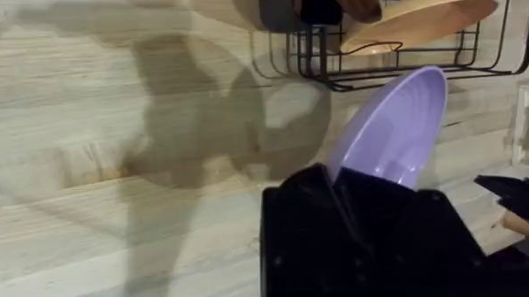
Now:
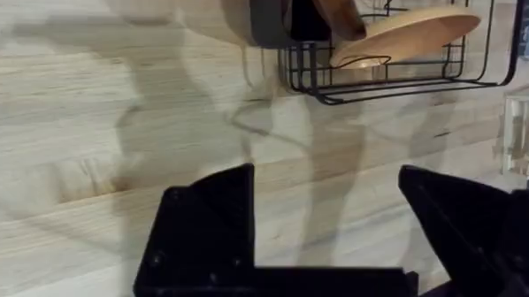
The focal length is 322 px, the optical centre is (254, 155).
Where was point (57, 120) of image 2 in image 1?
[62, 104]
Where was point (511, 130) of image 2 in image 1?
[523, 121]
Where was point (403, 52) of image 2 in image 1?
[416, 38]
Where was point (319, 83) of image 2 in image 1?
[328, 69]
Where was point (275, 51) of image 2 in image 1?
[284, 36]
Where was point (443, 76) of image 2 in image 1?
[456, 64]
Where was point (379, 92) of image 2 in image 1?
[389, 79]
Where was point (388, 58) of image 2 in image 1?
[400, 44]
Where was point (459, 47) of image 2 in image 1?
[473, 34]
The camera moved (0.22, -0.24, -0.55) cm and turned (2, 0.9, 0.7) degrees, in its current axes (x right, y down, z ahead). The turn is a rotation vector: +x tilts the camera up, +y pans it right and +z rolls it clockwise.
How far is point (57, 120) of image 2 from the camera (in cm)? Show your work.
Match in image 1: (62, 104)
Lens distortion: small
Corrected for the turn = (62, 104) rotated by (-2, -0.9, -0.7) degrees = (55, 117)
Shift in y = 117 - 120 = -3 px, too small to triangulate
Depth by eye ≈ 34.8 cm
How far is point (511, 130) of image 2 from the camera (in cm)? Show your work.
Match in image 1: (523, 121)
Lens distortion: small
Corrected for the turn = (523, 121) rotated by (-2, -0.9, -0.7) degrees = (513, 129)
Shift in x = 513 - 511 = 2 px, too small to triangulate
Depth by eye ≈ 75.7 cm
